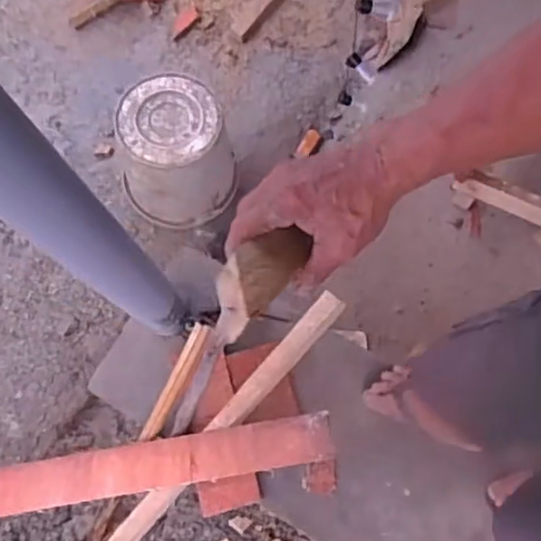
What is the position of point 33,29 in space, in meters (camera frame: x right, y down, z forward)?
(-0.735, -0.749, 2.063)

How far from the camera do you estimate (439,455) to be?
3.903 ft

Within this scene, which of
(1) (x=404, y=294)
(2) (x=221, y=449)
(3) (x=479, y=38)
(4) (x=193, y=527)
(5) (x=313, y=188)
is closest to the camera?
(5) (x=313, y=188)

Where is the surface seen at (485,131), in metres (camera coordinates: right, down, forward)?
(0.139, -0.090, 0.425)

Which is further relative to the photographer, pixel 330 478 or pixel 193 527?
pixel 193 527

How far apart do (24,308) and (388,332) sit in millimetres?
947

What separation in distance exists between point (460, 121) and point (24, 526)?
1534mm

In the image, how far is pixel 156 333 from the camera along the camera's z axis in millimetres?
1247

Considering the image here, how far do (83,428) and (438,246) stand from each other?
3.445ft

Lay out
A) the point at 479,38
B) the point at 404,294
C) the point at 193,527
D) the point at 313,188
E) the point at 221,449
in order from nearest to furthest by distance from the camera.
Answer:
the point at 313,188, the point at 221,449, the point at 193,527, the point at 404,294, the point at 479,38

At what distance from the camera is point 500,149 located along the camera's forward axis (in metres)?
0.434

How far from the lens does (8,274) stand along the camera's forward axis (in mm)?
1754

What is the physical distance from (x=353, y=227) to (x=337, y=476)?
82.9 centimetres

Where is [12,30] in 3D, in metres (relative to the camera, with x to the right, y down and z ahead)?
(-0.795, -0.742, 2.052)

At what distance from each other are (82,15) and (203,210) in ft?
2.657

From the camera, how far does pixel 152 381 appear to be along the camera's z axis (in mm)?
1240

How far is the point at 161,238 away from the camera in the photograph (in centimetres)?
181.0

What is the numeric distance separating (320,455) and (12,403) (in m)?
0.933

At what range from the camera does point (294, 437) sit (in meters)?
1.058

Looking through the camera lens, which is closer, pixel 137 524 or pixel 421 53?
pixel 137 524

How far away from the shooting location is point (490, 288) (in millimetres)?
1747

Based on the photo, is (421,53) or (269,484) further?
(421,53)

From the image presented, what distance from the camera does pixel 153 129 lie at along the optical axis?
5.118 ft
